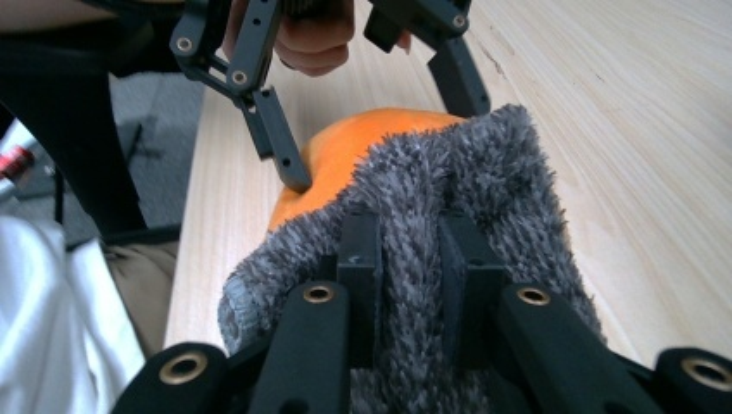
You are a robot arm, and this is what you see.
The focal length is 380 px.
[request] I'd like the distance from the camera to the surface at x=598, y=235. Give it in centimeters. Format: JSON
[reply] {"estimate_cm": 22.5}
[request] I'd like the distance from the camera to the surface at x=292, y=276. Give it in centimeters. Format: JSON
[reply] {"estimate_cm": 8.1}
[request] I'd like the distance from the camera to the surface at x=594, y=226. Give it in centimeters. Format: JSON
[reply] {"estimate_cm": 22.8}
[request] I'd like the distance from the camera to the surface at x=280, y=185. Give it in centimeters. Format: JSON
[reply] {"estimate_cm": 25.6}
